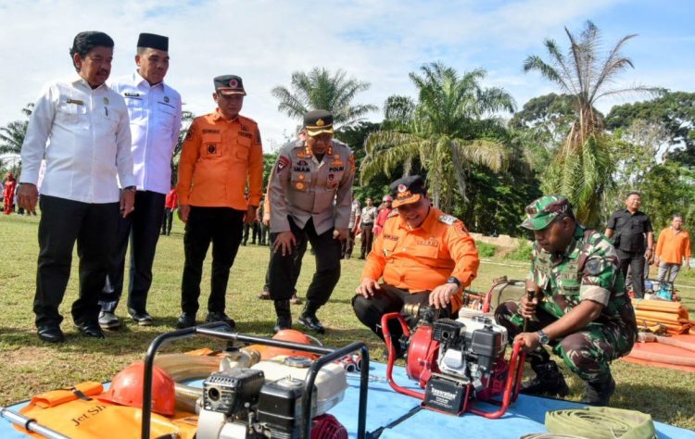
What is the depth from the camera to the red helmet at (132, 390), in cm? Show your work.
Edges: (100, 395), (174, 412)
Real span parallel to the image plane: about 39.0 cm
Apparent span = sqrt((174 - 100)^2 + (412 - 395)^2) = 76 px
Focal length: about 600 px
Distance from the camera = focal length * real span / apparent span = 600 * 39.0 / 76 = 307.9 cm
